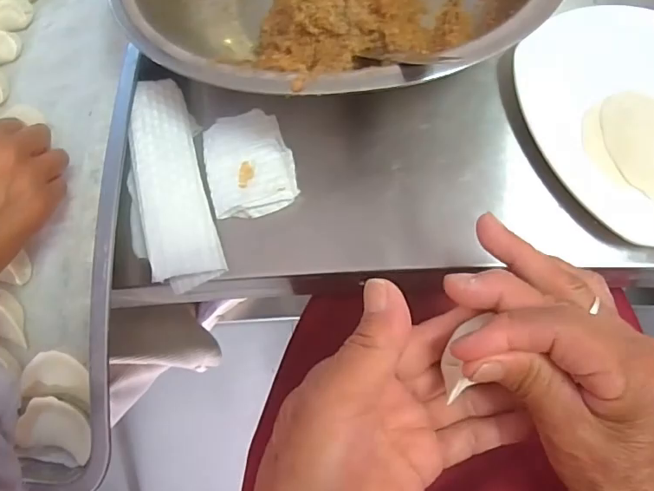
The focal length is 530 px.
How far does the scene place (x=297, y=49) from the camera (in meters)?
0.33

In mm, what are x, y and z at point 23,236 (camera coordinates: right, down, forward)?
(-171, -13, 266)

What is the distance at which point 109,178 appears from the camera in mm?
295

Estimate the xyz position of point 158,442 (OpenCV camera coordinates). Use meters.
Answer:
(-0.303, 0.331, 0.856)

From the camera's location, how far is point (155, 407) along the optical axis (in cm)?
87.6

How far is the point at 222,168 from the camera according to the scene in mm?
323

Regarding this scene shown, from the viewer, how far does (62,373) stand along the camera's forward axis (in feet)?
0.94

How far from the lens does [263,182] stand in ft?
1.05

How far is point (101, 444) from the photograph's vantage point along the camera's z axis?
0.886ft

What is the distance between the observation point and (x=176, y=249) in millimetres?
304

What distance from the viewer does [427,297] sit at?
0.25 meters

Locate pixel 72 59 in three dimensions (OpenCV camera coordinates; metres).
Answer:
(-0.205, -0.157, 0.377)
